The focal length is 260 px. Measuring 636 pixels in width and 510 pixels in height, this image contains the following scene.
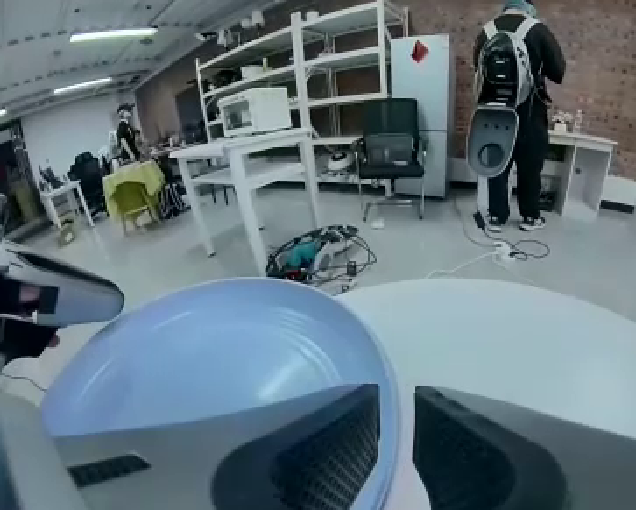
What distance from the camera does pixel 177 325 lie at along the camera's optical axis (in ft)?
0.81

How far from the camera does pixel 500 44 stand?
0.99 metres

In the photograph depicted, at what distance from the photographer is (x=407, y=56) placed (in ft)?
6.10

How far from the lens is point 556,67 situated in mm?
891

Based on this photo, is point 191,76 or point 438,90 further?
point 191,76

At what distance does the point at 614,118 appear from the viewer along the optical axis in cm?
127.8

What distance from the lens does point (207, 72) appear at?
359.7cm

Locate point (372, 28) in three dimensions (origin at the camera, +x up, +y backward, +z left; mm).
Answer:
(2469, -2360, -434)

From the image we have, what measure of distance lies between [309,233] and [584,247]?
189.6 cm

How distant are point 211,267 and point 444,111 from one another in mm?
2189

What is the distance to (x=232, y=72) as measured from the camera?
11.108 feet

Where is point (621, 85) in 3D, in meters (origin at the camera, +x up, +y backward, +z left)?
(1.603, -1.109, -2.534)

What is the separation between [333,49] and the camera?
2.73 m

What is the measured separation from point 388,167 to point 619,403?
1920 mm

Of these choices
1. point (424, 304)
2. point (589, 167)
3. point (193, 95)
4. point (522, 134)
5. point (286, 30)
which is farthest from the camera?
point (193, 95)

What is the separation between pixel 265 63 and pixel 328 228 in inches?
100.60

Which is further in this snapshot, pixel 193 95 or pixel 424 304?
pixel 193 95
